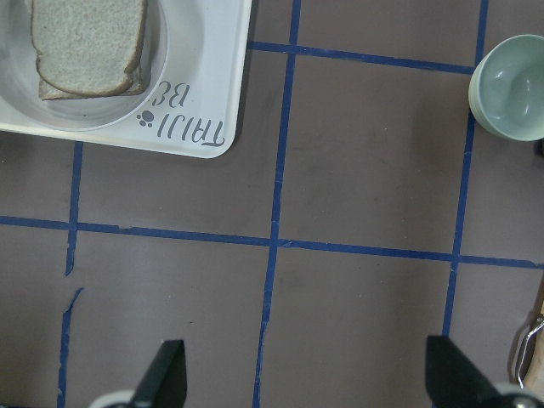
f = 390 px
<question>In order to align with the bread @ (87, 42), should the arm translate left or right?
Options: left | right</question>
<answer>left</answer>
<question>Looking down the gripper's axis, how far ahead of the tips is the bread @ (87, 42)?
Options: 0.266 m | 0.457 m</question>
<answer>0.266 m</answer>
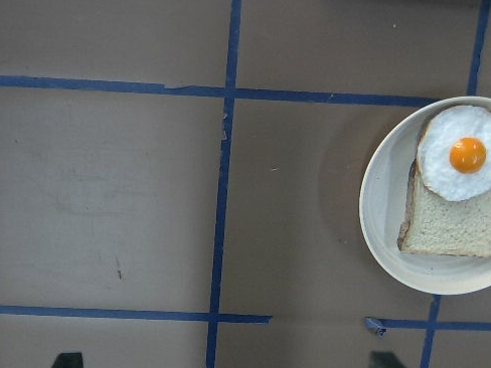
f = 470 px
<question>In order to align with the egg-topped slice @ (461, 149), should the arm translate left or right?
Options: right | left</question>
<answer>right</answer>
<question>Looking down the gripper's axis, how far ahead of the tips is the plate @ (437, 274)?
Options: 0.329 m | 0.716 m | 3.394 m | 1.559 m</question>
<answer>0.329 m</answer>
